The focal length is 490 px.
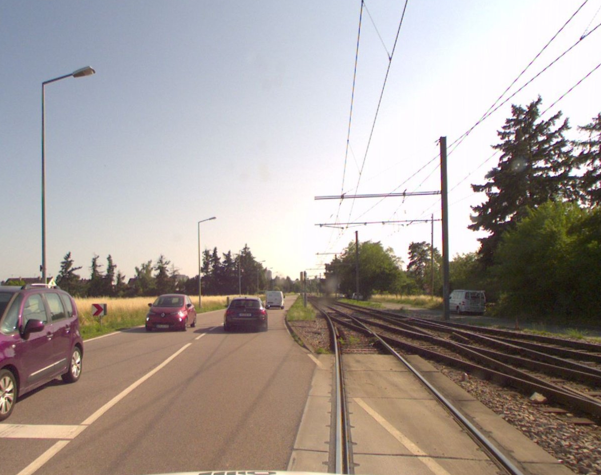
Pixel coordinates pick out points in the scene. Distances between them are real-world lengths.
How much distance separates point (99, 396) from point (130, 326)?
52.4 ft

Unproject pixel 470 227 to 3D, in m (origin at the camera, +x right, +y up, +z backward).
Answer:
(18.74, 0.89, -59.55)

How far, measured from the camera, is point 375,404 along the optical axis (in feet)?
21.8

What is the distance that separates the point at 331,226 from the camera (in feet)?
100.0

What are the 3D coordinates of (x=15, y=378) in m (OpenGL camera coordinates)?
(-3.59, -1.73, -5.50)

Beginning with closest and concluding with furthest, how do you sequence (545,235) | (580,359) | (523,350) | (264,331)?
(580,359), (523,350), (264,331), (545,235)

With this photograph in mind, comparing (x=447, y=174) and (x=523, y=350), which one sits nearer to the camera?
(x=523, y=350)

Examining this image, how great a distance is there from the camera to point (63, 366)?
707cm

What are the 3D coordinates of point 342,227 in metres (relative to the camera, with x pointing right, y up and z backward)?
(2.26, 0.49, -30.43)

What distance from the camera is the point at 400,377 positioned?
8897mm

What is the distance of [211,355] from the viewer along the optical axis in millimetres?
11460

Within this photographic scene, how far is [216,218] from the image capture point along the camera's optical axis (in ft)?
148

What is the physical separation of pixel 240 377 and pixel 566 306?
28126 mm

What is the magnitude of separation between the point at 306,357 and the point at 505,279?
27.2m

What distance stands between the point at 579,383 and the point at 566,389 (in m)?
1.63

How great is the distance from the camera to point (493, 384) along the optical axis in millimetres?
9341

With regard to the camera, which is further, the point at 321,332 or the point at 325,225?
the point at 325,225

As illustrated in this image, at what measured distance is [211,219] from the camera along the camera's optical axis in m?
45.0

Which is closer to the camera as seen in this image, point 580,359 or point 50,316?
point 50,316

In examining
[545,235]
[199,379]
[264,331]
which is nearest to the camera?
[199,379]

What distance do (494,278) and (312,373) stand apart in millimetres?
37655

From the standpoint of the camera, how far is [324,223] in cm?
3061

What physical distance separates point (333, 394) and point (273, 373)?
2069mm
